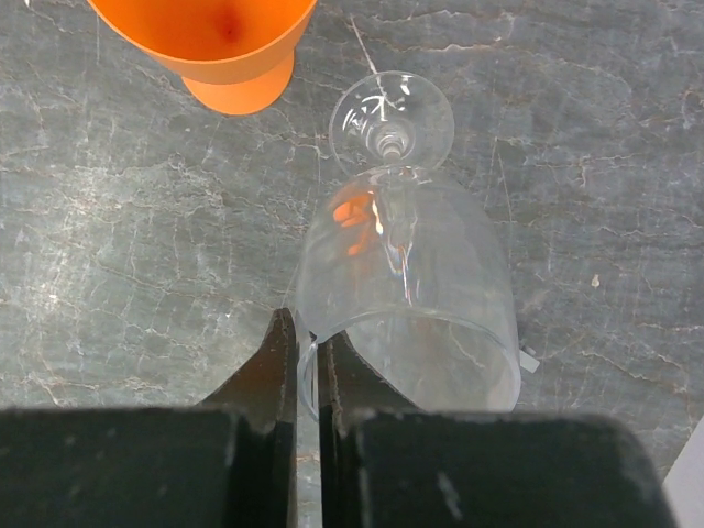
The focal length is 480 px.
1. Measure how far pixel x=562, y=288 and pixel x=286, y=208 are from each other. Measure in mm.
It comes to 217 millimeters.
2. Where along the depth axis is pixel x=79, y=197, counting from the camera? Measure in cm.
29.9 centimeters or so.
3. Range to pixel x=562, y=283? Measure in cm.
I'd estimate 37.1 centimeters.
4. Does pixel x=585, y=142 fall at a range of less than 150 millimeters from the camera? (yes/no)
no
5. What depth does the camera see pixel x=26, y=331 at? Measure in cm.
Around 30.8 centimeters.
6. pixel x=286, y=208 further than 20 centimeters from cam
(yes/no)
yes
